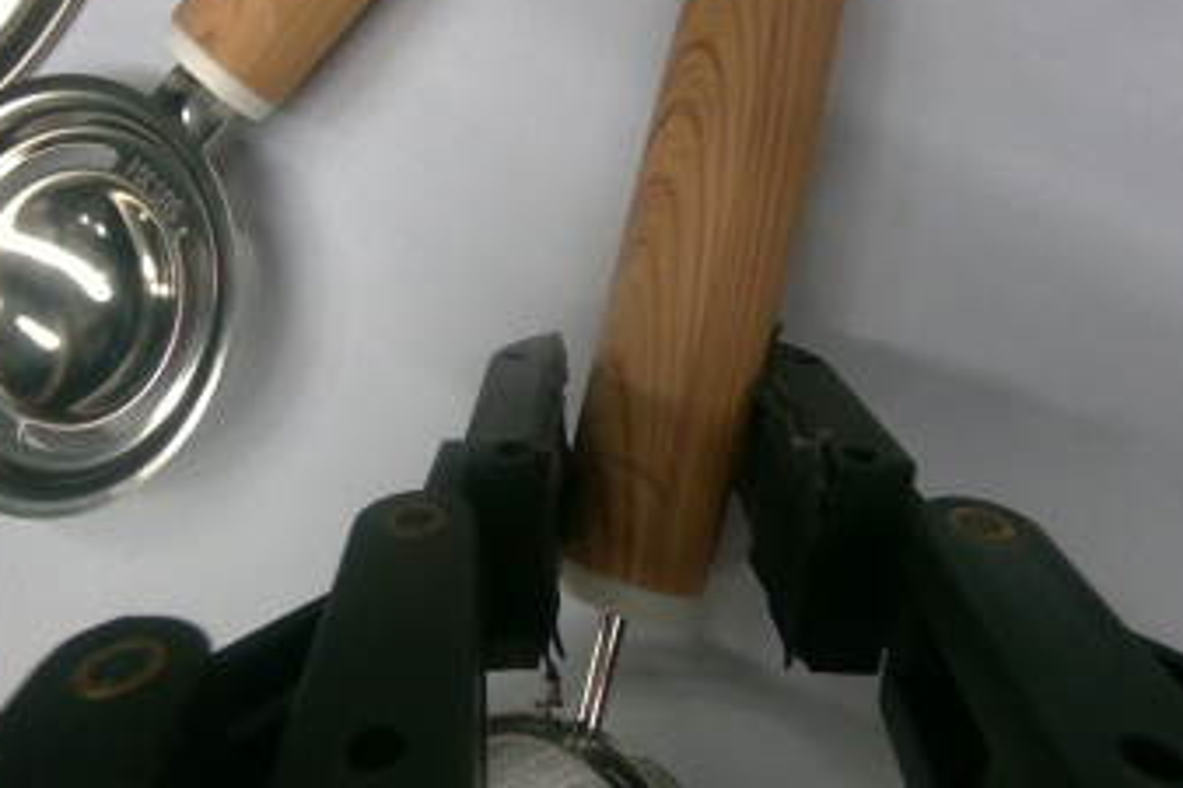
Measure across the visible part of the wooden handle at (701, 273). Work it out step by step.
Actual size ≈ 1.8 cm
Edge pixels: (622, 255), (778, 292)
Size in the image = sqrt((778 - 622)^2 + (292 - 255)^2) = 160 px
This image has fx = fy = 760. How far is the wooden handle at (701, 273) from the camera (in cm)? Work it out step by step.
Distance from the camera = focal length * actual size / size in the image = 760 * 1.8 / 160 = 8.6 cm
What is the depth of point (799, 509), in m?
0.075
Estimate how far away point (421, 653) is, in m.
0.055
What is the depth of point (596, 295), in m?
0.119
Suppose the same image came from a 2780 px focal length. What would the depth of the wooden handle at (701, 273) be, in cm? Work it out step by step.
Distance from the camera = focal length * actual size / size in the image = 2780 * 1.8 / 160 = 31.3 cm
